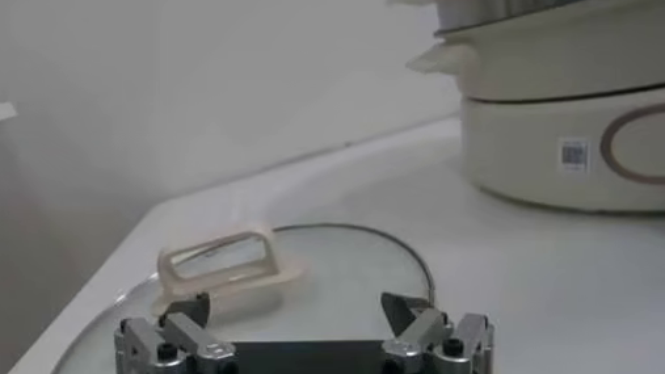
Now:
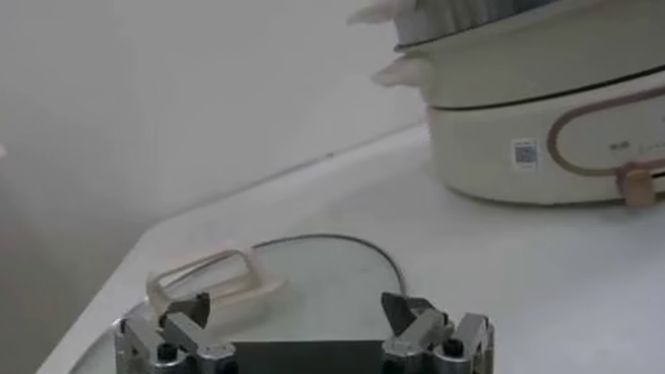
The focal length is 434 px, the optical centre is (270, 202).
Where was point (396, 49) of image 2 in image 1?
[437, 34]
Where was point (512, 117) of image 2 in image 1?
[563, 114]
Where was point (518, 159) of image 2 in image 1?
[565, 160]
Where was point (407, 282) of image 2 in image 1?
[434, 280]
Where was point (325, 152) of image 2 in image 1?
[342, 142]
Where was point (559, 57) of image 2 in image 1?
[627, 50]
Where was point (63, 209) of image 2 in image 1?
[68, 179]
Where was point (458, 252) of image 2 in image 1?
[490, 254]
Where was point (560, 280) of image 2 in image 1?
[608, 292]
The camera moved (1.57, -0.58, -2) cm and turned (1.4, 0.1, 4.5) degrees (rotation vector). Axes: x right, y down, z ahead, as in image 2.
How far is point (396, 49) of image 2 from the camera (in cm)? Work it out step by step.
In image 1: (437, 34)
Lens distortion: small
Corrected for the turn = (437, 34) rotated by (-1.4, -0.1, -4.5) degrees = (421, 34)
Disparity in x = 421 - 396 = 25 px
Pixels from centre = 421 - 270 = 151 px
Depth = (focal length * move right - pixels from centre * move ahead) / disparity = (434 * 1.57 - 151 * (-2)) / 25 = (681.38 - (-302)) / 25 = 983.38 / 25 = 39.3 cm
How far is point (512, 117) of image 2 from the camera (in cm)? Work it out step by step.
In image 1: (563, 114)
Lens distortion: small
Corrected for the turn = (563, 114) rotated by (-1.4, -0.1, -4.5) degrees = (553, 103)
Disparity in x = 553 - 512 = 41 px
Pixels from centre = 553 - 270 = 283 px
Depth = (focal length * move right - pixels from centre * move ahead) / disparity = (434 * 1.57 - 283 * (-2)) / 41 = (681.38 - (-566)) / 41 = 1247.38 / 41 = 30.4 cm
